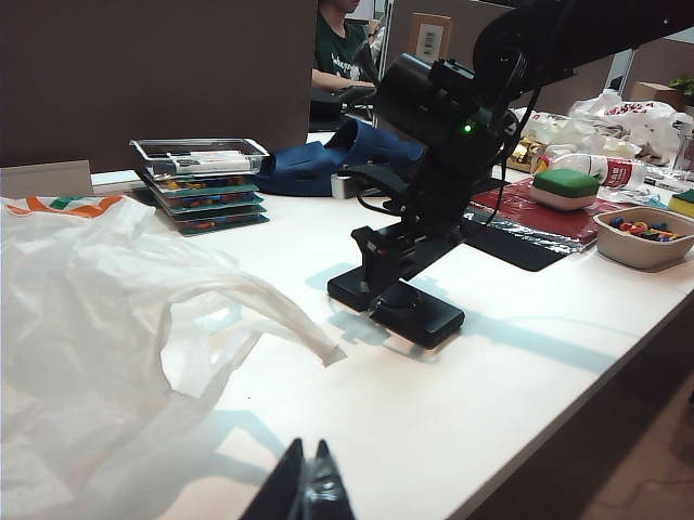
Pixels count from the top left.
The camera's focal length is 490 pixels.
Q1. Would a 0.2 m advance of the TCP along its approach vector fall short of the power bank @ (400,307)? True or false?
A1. true

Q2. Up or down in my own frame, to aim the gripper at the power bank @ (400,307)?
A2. down

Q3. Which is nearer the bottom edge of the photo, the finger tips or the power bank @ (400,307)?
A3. the finger tips

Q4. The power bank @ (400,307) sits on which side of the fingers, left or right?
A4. right

